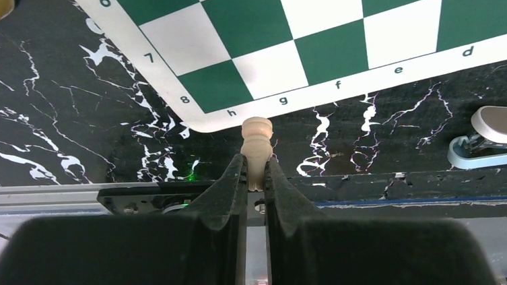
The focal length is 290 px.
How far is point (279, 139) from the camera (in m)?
0.232
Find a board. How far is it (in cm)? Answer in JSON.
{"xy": [266, 39], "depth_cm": 15.8}
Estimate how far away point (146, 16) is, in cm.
14.6
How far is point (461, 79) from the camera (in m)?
0.182
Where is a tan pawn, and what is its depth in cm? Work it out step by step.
Position in the image: (256, 126)
Opposite edges: (243, 154), (271, 154)
Span in pixels = 271 − 243 = 28 px
True span ≈ 1.4 cm
Depth = focal length × true span / span in pixels = 290 × 1.4 / 28 = 14.5 cm
